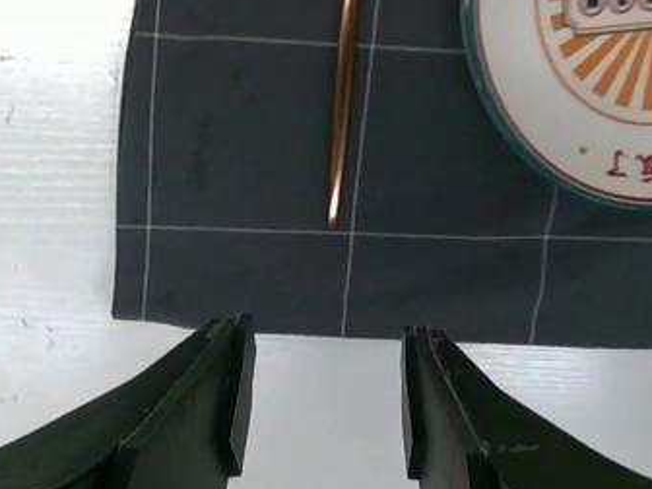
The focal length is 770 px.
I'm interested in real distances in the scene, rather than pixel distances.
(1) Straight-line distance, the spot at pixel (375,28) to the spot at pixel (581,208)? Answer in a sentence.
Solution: They're about 5.3 inches apart.
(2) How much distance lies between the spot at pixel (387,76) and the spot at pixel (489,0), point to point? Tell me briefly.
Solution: Best guess: 2.2 inches.
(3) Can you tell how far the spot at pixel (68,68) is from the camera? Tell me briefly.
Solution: About 13.3 inches from the camera.
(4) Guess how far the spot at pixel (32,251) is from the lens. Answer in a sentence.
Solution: The depth is 14.2 inches.
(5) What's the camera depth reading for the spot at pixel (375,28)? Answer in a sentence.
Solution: The spot at pixel (375,28) sits about 13.4 inches away.
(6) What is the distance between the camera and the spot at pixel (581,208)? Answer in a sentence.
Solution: The spot at pixel (581,208) sits about 14.7 inches away.
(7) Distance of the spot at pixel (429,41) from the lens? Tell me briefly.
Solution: 13.5 inches.
